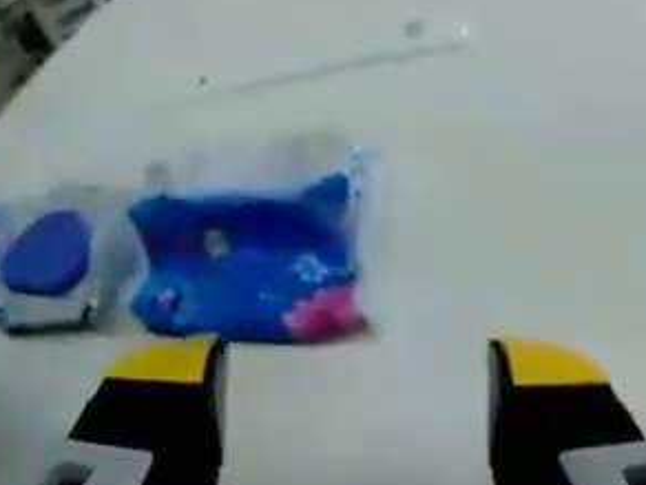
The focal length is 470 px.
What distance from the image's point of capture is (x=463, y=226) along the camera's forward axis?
0.712ft

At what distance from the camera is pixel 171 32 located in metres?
0.543

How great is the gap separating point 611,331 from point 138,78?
50.9 cm

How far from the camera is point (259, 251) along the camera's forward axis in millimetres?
234

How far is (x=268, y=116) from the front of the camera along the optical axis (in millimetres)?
334

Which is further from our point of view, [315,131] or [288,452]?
[315,131]

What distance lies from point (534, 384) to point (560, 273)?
113mm

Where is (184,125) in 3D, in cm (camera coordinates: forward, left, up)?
(37.1, 11.6, 9.4)

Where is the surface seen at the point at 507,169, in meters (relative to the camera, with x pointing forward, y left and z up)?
(0.225, -0.094, 0.035)

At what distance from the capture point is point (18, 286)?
0.303 meters

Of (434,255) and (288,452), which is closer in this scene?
(288,452)

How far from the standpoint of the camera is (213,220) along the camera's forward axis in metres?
0.240

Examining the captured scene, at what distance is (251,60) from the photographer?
0.400 metres

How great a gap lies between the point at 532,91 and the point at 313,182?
0.476 ft

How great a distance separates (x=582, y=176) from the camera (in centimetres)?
20.4

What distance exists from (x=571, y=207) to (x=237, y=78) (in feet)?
0.980

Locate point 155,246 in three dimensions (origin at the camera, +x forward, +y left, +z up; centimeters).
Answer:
(25.1, 9.2, -0.5)

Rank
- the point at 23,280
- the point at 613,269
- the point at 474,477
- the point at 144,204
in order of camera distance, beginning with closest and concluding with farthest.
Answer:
1. the point at 474,477
2. the point at 613,269
3. the point at 144,204
4. the point at 23,280

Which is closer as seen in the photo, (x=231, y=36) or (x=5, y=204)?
(x=5, y=204)

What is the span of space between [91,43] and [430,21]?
0.618m

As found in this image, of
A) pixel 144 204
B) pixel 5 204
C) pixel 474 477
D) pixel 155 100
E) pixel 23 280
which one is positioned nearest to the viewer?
pixel 474 477

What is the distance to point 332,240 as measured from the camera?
0.709 feet

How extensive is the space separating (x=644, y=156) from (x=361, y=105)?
0.182m
